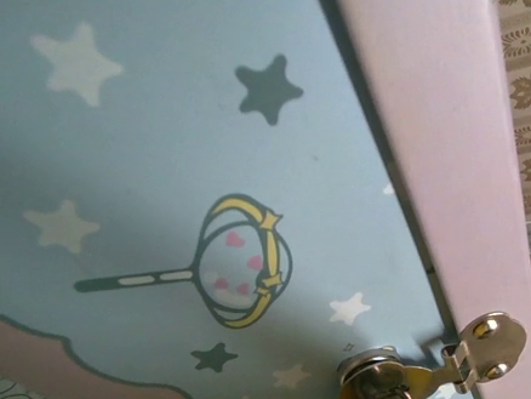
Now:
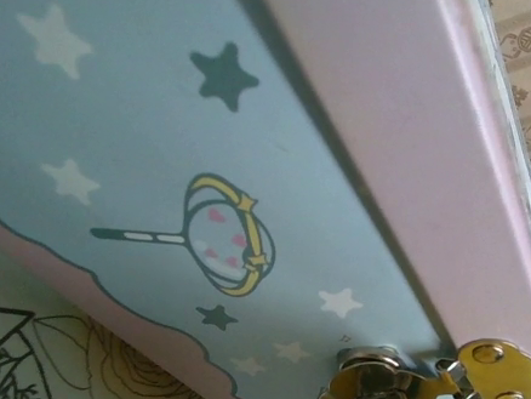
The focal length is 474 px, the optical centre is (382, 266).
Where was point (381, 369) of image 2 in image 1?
moved
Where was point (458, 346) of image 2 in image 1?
moved
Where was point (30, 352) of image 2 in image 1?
out of view
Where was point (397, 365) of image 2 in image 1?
moved
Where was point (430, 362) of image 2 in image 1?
moved
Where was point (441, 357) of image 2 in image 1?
moved
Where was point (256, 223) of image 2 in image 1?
moved
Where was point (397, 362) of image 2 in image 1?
moved
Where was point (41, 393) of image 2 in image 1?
out of view
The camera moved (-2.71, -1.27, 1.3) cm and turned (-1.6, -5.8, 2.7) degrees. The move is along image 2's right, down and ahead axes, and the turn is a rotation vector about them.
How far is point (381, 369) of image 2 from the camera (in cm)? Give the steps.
Same point in image 1: it moved, so can't triangulate
Depth by eye ~ 8.0 cm
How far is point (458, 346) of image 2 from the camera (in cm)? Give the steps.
Same point in image 1: it moved, so can't triangulate
Depth by eye ~ 8.0 cm
